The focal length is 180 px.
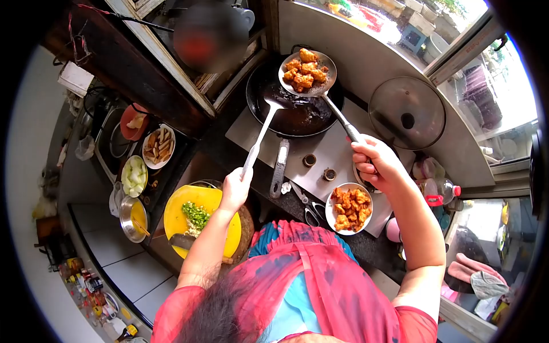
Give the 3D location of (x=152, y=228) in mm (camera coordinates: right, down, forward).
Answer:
(-583, 249, 652)

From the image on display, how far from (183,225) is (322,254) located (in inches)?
23.02

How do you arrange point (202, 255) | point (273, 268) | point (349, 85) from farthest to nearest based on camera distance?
point (349, 85)
point (202, 255)
point (273, 268)

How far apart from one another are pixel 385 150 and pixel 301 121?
1.181 ft

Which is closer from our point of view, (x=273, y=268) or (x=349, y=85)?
(x=273, y=268)

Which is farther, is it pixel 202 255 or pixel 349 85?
pixel 349 85

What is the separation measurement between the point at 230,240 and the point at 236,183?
357 millimetres

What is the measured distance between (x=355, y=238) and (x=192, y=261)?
584 millimetres

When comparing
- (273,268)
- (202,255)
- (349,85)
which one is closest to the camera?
(273,268)

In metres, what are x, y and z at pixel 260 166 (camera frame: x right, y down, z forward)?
(-0.086, -0.053, 1.013)

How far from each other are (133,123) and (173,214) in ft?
1.77

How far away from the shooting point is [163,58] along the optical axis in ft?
0.93

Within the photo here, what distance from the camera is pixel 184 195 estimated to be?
0.66m

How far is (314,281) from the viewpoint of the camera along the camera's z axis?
0.23 metres

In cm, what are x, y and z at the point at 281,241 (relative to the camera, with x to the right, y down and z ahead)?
(1.4, 17.1, 43.3)

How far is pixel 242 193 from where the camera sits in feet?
1.27

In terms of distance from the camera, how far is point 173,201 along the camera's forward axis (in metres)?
0.66

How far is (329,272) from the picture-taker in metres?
0.24

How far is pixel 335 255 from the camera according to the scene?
11.38 inches

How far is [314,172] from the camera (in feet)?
2.20

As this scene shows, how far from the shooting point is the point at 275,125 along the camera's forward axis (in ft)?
1.90

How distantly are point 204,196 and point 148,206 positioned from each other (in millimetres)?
280
